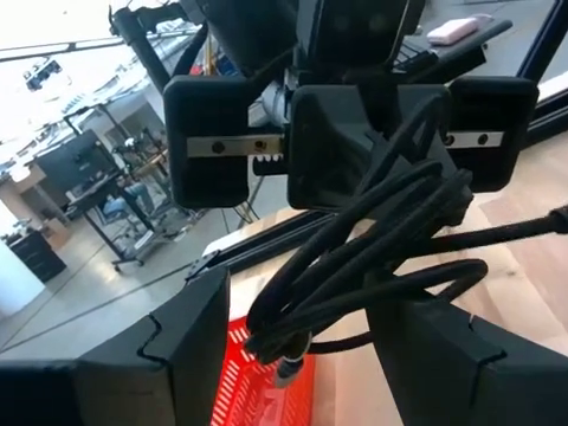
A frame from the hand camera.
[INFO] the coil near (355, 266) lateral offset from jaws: right by 12 millimetres
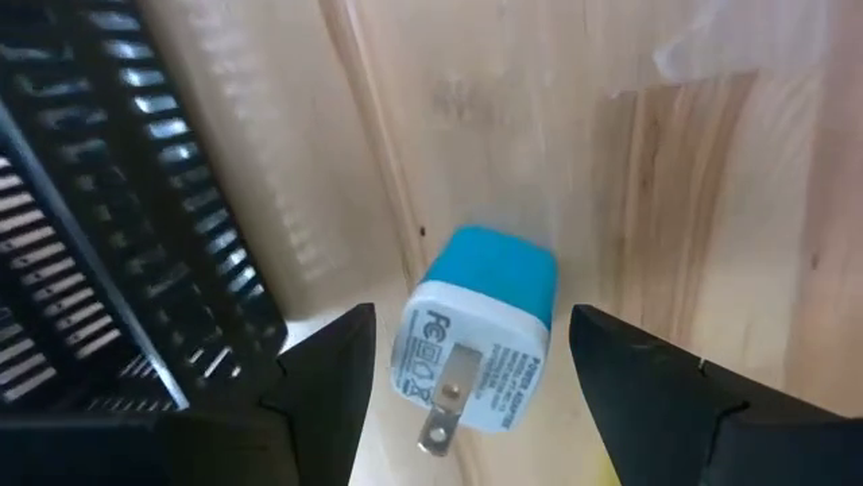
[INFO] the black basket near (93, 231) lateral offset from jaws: left by 84 millimetres
